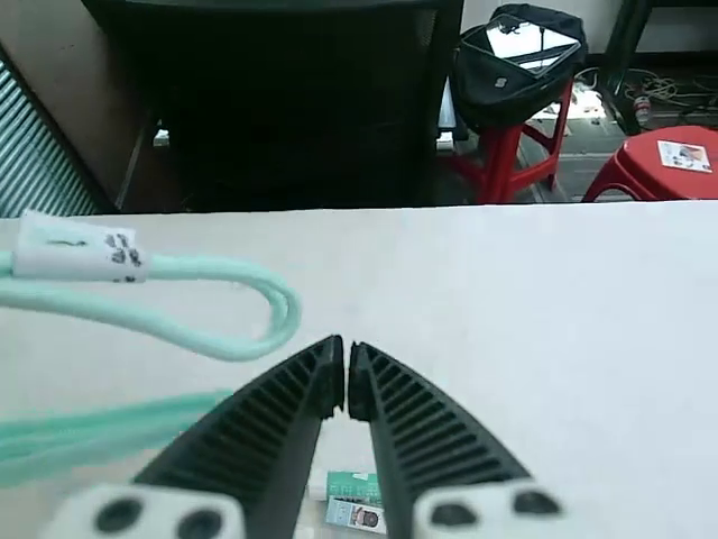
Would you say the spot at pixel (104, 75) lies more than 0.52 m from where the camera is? yes
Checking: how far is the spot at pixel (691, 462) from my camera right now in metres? 0.380 m
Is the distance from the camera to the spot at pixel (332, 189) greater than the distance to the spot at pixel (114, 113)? no
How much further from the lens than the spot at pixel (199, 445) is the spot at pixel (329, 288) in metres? 0.408 m
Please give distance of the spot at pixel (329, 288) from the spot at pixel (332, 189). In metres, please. 0.323 m
